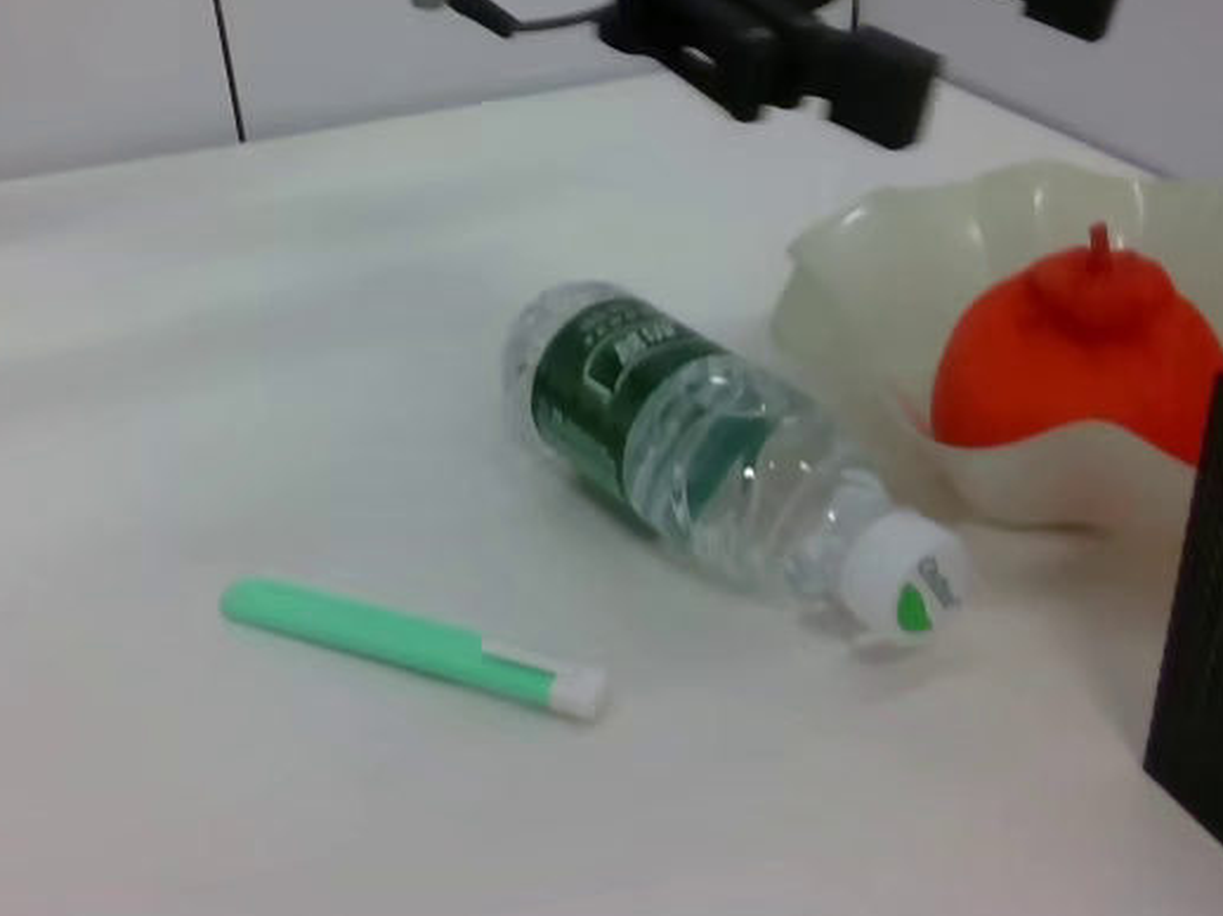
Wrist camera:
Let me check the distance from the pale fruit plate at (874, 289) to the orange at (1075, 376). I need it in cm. Roughly 9.6 cm
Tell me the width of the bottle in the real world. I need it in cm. Roughly 6.1 cm
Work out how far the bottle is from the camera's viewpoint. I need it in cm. Roughly 41.0 cm
